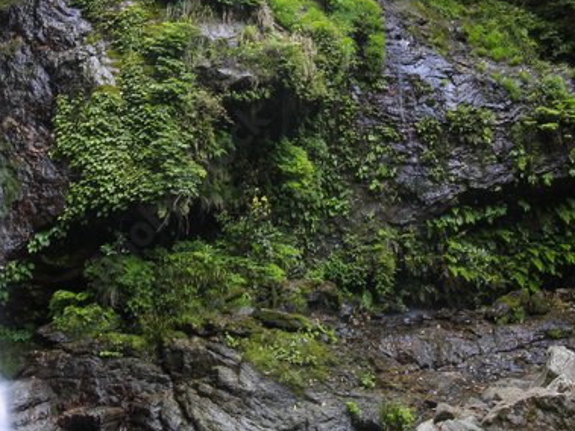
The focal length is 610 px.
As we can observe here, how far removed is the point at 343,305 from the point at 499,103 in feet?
16.4

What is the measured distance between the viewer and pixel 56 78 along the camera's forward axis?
30.3 feet

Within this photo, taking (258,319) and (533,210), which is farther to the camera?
(533,210)

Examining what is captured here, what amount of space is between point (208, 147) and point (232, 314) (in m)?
2.49

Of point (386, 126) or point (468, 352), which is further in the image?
point (386, 126)

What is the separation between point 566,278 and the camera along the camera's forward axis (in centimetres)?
1038

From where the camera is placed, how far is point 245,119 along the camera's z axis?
990cm

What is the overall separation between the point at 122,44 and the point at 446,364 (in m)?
6.83

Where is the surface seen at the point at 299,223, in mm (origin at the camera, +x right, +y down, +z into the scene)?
(239, 114, 10133)

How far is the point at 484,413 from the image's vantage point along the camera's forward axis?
23.6 feet

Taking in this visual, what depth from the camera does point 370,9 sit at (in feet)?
40.0

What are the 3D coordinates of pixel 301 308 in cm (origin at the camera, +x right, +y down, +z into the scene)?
(24, 141, 937)

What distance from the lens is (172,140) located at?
8.68 meters

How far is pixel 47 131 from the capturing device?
898 centimetres

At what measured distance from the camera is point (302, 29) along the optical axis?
10491 mm

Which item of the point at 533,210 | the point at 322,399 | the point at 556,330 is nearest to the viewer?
the point at 322,399

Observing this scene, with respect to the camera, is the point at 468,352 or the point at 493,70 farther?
the point at 493,70

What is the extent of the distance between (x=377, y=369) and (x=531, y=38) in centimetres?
917

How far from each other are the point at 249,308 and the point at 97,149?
10.1ft

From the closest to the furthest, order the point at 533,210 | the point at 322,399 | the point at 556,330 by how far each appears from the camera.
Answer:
the point at 322,399, the point at 556,330, the point at 533,210

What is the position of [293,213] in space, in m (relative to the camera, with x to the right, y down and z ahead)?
(0.14, -0.06, 10.10)

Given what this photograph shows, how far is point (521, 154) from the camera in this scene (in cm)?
1079

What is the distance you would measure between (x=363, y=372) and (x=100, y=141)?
4.85 m
